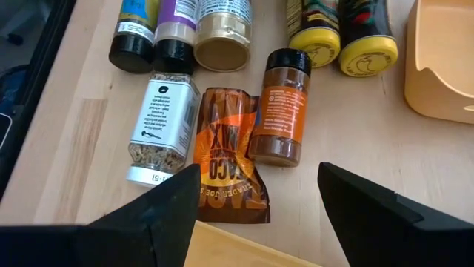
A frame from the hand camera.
Prompt: Is the brown jar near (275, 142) positioned on the right or on the left of the yellow tray near (440, 34), as seen in the image?
Response: left

Prompt: To place the yellow tray near (440, 34) at the orange-brown packet, which direction across the image would it travel, left or right?
Response: left

Prompt: The orange-brown packet remains still. In the picture, must the yellow tray near (440, 34) travel down or up to get to it?
Response: down

Prompt: In this photo, which way must the brown jar travel vertically to reach the orange-brown packet: up or down?
Response: down

Prompt: gripper goes 6.5 inches forward, fingertips past the orange-brown packet? Answer yes or no.
Response: yes

